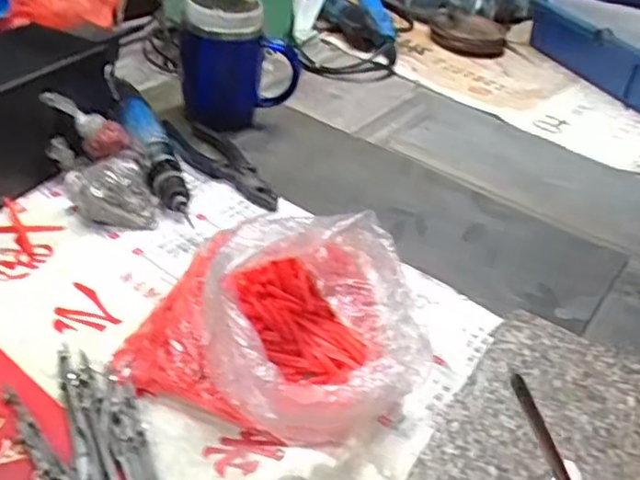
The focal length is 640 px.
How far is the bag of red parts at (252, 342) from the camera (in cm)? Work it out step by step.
Edges: (113, 358), (432, 358)
True span across the line of sight ≈ 20.7 cm
Span in the image = 432 - 113 = 319 px
Depth = focal length * true span / span in the image = 640 * 20.7 / 319 = 41.5 cm
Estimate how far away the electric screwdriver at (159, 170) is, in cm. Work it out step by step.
Edges: (131, 95), (193, 227)
True span across the line of sight ≈ 13.5 cm
Span in the image = sqrt((193 - 131)^2 + (227 - 95)^2) = 146 px
Depth = focal length * true span / span in the image = 640 * 13.5 / 146 = 59.2 cm
